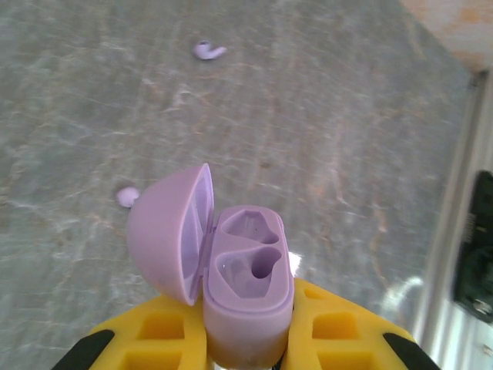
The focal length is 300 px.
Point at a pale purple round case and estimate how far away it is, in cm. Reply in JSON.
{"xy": [235, 257], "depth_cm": 7.5}
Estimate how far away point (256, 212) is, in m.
0.09
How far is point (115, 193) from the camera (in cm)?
23.3
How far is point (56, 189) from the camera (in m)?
0.22
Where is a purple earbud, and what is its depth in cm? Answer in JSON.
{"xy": [202, 50], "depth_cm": 28.0}
